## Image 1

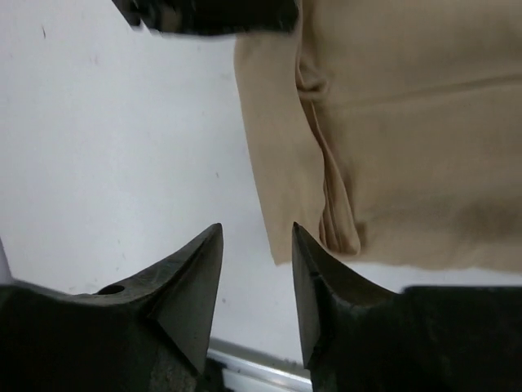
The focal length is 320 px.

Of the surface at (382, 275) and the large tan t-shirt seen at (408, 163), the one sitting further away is the surface at (382, 275).
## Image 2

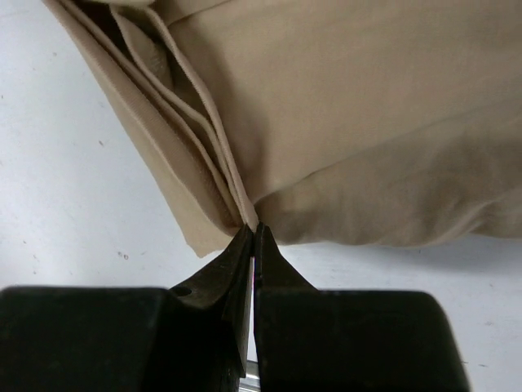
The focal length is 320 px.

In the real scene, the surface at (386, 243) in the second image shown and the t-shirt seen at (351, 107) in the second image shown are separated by 5.7 cm, point to point.
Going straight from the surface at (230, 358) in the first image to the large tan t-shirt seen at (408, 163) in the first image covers 24.0 cm.
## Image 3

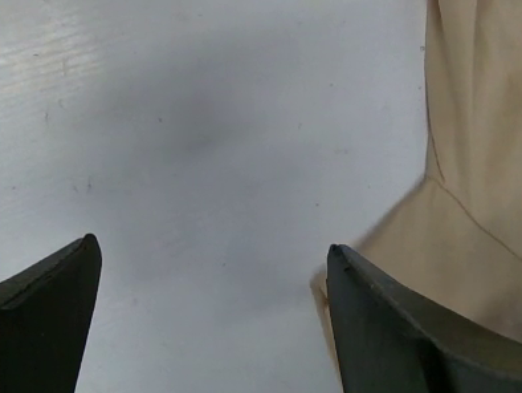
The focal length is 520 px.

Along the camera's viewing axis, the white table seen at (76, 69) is 25.7 cm out.
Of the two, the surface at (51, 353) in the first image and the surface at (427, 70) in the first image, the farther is the surface at (427, 70) in the first image.
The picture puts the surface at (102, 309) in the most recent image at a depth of 28.5 cm.
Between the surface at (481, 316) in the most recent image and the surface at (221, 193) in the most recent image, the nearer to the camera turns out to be the surface at (221, 193) in the most recent image.
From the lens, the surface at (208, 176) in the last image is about 28.8 cm away.
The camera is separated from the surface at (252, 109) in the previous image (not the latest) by 13.5 cm.
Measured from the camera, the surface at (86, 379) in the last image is 29.0 cm away.
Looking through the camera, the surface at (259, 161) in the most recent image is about 29.5 cm away.
